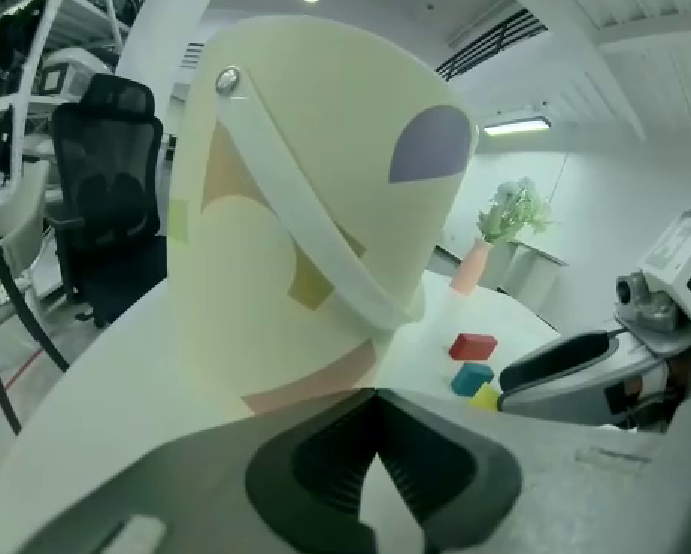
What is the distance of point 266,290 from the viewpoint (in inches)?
3.23

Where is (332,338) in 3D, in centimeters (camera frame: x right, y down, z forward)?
(-0.6, 2.6, 9.5)

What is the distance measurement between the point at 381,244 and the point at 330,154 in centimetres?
3.6

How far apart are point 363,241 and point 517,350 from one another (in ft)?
1.188

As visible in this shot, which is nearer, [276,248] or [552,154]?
[276,248]

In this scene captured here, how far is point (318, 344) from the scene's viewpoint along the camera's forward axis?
0.308 ft

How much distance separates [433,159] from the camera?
0.248 feet

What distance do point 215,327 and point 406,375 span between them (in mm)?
160

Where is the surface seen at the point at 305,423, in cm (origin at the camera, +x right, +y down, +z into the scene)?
(-1.5, 5.2, 7.2)

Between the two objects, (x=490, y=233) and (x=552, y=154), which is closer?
(x=490, y=233)

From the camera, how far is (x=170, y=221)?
0.088m

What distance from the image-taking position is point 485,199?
306.0cm

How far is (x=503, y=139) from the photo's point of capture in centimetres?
276.7

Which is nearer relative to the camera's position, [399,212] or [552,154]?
[399,212]

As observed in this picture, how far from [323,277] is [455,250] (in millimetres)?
3985

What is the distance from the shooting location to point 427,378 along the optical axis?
0.188 m

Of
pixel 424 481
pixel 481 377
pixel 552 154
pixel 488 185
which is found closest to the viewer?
pixel 424 481

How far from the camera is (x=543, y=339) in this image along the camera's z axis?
35.8 centimetres

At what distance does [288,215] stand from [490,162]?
13.892 ft

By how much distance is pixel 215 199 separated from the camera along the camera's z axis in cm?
7.2

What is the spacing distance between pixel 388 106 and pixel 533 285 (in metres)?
2.622

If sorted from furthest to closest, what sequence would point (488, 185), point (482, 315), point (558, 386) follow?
point (488, 185), point (482, 315), point (558, 386)

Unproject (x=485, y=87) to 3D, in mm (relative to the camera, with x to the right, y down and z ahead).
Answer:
(1662, -2373, 1964)
